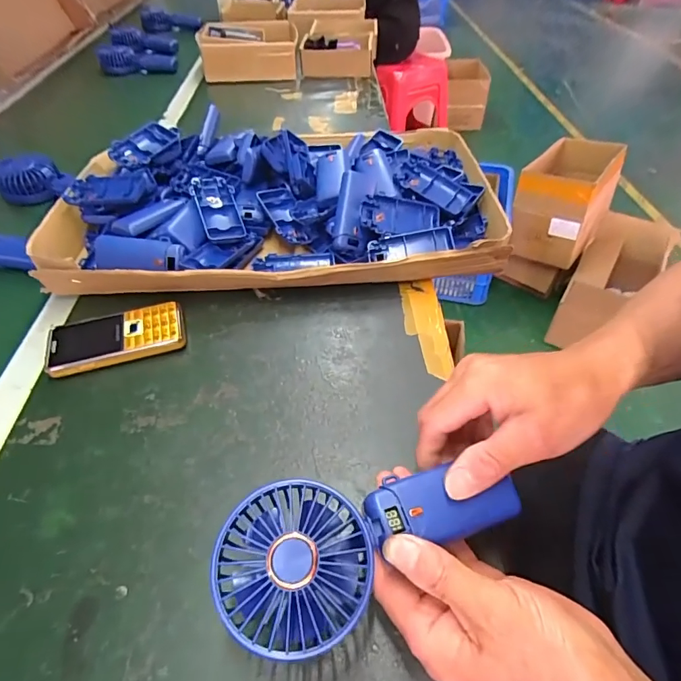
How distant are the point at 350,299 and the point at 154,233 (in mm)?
238

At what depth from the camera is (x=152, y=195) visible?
570 millimetres

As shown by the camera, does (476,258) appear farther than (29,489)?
Yes

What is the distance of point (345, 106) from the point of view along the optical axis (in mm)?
902

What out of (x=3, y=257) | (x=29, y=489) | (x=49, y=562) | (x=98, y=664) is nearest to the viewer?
(x=98, y=664)

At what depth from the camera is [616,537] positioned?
1.084 ft

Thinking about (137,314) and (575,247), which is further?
(575,247)

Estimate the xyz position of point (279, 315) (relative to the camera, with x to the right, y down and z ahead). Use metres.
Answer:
(-0.064, -0.026, 0.465)

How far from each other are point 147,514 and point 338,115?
813 mm

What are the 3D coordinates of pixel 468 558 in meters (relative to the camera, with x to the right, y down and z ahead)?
(0.083, 0.141, 0.286)

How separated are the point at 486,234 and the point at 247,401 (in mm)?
356

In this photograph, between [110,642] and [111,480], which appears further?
[111,480]

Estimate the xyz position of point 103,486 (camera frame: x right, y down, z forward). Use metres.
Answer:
(-0.188, 0.116, 0.349)

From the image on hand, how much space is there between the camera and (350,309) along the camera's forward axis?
0.466m

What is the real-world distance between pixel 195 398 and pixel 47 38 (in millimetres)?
1540

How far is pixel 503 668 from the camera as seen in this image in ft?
0.673

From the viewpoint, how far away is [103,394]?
16.14 inches

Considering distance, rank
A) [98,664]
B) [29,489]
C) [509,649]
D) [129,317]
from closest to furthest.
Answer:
[509,649] < [98,664] < [29,489] < [129,317]

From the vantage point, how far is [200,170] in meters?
0.590

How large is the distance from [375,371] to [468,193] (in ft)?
0.892

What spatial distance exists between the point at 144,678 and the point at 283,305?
324mm

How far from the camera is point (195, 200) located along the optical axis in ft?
1.716

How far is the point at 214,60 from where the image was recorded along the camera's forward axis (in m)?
0.960
